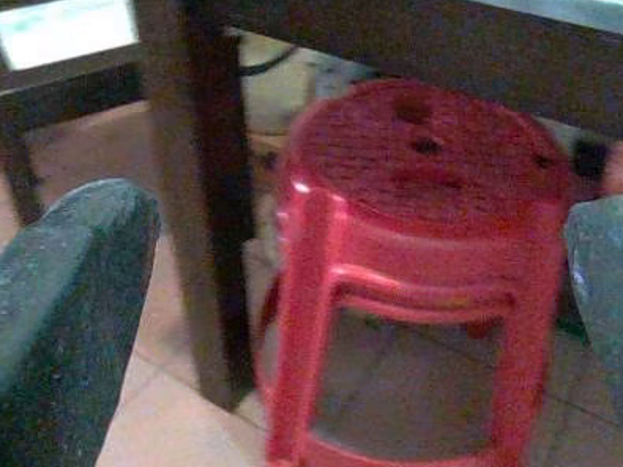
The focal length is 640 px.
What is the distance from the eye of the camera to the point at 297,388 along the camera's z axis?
28.35 inches

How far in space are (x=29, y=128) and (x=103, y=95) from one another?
0.349 feet

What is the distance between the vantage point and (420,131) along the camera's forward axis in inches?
25.46

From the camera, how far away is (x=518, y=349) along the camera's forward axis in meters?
0.63

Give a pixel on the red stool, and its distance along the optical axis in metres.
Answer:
(418, 268), 0.546 metres

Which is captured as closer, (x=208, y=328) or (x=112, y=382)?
(x=112, y=382)

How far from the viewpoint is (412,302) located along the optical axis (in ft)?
1.85

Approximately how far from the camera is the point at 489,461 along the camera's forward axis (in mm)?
747

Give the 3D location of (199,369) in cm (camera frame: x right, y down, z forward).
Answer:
(-15.3, 18.6, 89.6)

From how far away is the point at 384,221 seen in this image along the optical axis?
55.4 cm

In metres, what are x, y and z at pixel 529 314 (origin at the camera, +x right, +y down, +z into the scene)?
(0.205, 0.075, 0.605)

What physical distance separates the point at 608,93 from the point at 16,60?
78.4cm

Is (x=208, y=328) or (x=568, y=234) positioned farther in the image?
(x=208, y=328)

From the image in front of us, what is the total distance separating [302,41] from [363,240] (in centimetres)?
18.0

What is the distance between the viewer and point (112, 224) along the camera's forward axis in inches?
3.24

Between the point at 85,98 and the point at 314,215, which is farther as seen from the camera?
the point at 85,98

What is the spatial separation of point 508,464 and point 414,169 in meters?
0.38

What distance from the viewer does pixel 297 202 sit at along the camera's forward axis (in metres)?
0.59
